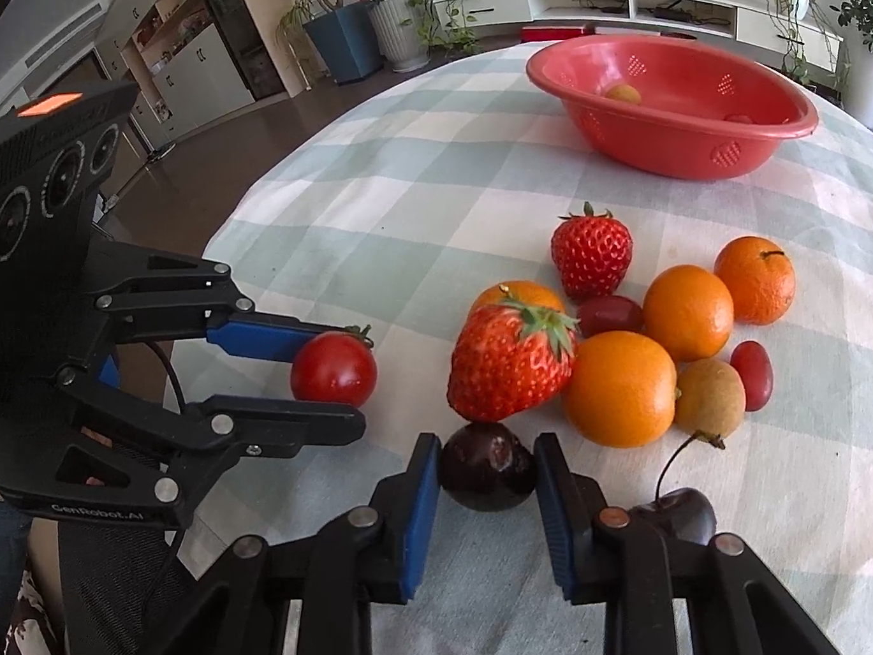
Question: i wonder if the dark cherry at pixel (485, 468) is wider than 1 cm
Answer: Yes.

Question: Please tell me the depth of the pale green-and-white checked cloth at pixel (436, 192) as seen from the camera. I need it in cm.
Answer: Depth: 23.4 cm.

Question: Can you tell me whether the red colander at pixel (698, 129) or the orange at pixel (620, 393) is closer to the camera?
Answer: the orange

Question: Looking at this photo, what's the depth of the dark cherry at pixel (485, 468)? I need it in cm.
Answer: Depth: 10.5 cm.

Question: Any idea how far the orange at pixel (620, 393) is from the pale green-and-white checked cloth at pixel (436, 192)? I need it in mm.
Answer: Roughly 180 mm.

